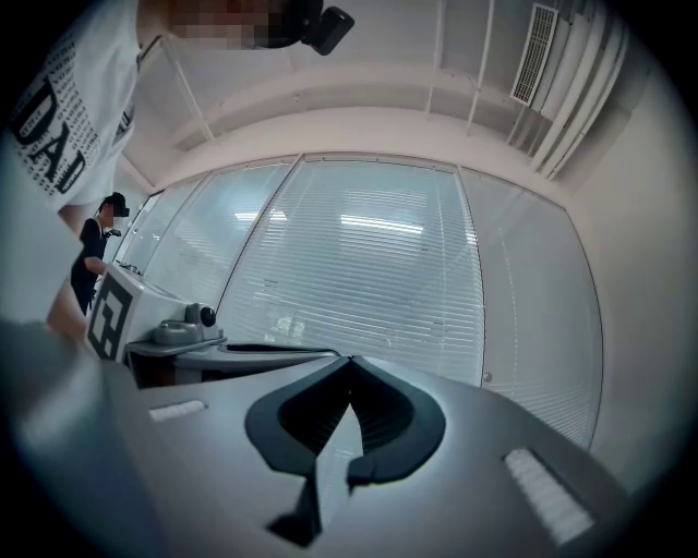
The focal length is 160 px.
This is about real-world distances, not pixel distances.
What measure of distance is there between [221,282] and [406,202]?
3.011ft

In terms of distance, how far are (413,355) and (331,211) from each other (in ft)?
2.168

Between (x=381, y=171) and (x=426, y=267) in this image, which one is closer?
(x=426, y=267)

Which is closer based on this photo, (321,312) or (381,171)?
(321,312)

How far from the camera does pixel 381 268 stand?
0.598 meters

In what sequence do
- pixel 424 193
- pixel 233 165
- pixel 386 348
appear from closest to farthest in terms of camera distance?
1. pixel 386 348
2. pixel 424 193
3. pixel 233 165

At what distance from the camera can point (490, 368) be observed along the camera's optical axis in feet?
1.379

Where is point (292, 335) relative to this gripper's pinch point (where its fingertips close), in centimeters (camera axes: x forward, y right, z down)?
(41.7, -18.7, 15.0)

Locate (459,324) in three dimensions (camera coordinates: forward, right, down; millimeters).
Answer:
(507, 387, 173)

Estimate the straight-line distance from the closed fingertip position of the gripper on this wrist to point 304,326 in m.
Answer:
0.469

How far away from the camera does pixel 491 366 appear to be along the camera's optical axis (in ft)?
1.387

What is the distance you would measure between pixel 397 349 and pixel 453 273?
355mm

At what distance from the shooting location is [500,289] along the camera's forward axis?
1.719 feet

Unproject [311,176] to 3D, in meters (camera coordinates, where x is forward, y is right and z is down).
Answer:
(0.828, -0.216, -0.556)

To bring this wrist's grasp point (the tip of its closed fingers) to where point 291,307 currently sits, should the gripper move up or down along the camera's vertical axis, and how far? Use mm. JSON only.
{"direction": "down", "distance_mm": 64}

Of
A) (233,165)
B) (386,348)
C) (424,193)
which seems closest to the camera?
(386,348)

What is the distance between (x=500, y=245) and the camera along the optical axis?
58.9cm

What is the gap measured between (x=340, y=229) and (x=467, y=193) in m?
0.689

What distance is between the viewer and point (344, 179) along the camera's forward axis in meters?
0.793

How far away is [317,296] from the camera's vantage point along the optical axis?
571 millimetres

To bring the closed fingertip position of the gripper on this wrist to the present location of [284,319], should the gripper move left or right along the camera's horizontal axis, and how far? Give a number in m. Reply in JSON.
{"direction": "left", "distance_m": 0.225}

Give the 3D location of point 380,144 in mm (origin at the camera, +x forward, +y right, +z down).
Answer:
(857, 187, -814)

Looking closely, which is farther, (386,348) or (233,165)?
(233,165)

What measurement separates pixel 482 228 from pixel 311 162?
1.006m

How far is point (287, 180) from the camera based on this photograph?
0.833 m

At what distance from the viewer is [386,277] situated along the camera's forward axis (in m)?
0.584

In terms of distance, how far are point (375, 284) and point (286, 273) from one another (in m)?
0.343
